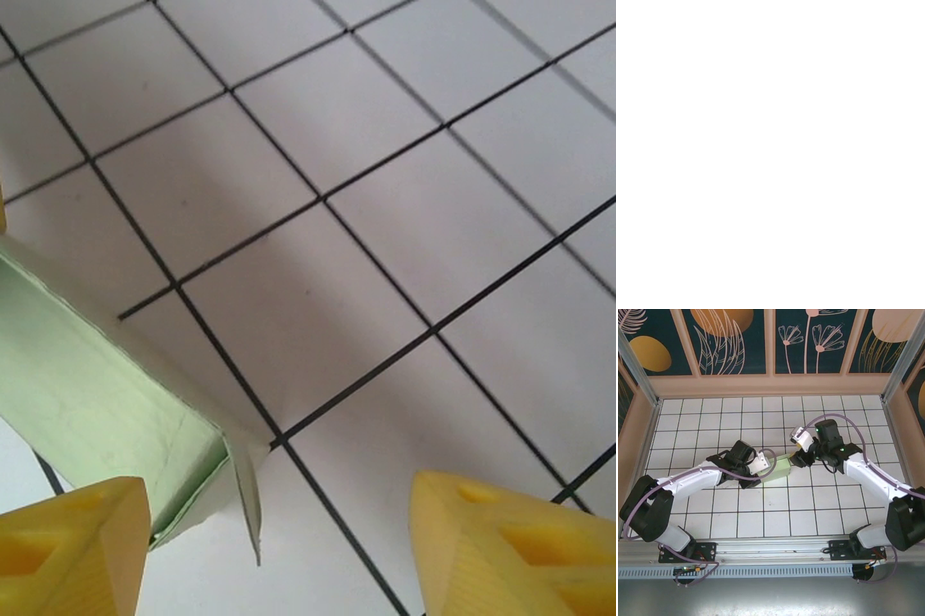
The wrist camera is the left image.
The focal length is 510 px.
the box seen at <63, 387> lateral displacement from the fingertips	62 millimeters left
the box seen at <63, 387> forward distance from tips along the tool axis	55 millimeters
